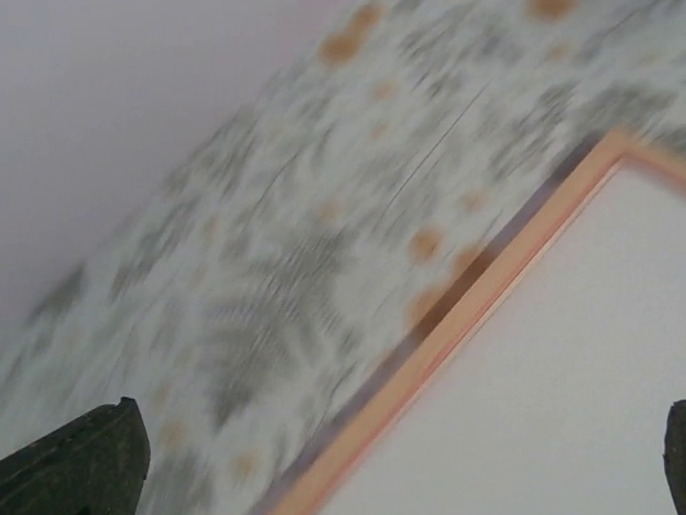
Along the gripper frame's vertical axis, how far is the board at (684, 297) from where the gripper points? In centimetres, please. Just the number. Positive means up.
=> -10.4
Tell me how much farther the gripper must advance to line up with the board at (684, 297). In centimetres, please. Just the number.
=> 21.3
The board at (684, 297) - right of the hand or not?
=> Yes
